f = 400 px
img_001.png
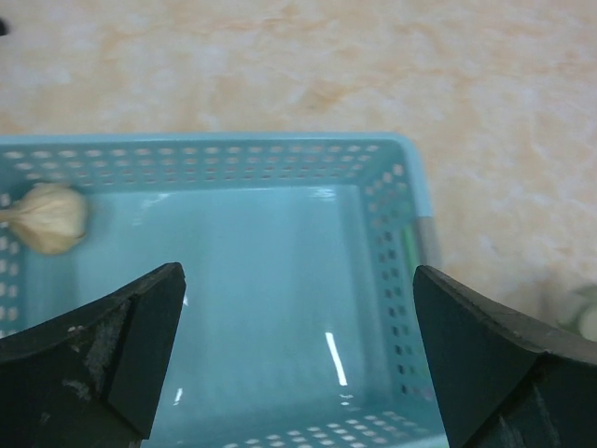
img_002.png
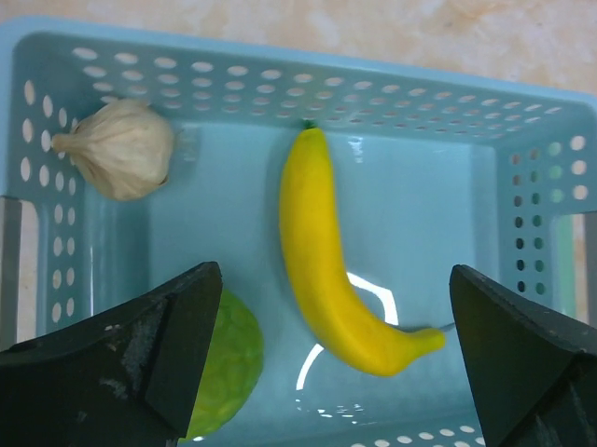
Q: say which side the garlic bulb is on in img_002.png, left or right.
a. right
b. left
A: b.
